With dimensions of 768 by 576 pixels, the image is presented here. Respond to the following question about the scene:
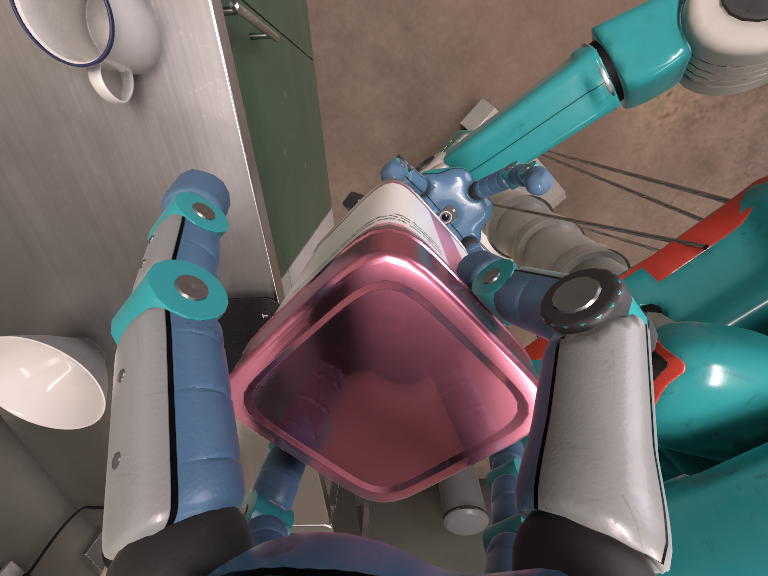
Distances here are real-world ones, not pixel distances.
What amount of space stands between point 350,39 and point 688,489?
1.356 meters

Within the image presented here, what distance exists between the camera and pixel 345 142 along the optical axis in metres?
1.237

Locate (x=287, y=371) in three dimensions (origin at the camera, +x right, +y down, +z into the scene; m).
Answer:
(-0.027, 0.023, 0.089)

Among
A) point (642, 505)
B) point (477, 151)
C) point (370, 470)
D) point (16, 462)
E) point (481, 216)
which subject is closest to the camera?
point (642, 505)

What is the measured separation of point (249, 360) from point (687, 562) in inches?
11.31

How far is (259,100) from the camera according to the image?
1.850 ft

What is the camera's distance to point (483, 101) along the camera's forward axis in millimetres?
1086

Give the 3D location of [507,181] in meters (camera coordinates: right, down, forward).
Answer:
(0.092, -0.079, 0.238)

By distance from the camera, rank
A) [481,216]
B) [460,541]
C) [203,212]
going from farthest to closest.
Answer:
[460,541] → [481,216] → [203,212]

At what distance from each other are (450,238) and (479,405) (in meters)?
0.093

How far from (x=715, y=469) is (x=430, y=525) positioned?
2163 millimetres

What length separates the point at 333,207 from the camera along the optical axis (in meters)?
1.351

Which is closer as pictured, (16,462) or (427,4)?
(16,462)

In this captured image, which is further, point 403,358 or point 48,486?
point 48,486

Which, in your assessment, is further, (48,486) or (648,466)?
(48,486)

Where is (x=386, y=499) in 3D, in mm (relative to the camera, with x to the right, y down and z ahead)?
(1, 75, 113)

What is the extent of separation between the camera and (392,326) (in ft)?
0.264

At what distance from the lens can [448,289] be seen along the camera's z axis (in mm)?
75

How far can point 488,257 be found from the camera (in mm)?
97

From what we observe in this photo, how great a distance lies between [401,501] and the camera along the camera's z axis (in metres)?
2.058

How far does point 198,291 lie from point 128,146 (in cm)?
49.4

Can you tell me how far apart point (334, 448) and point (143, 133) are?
48.7 centimetres

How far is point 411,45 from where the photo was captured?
109.6 centimetres
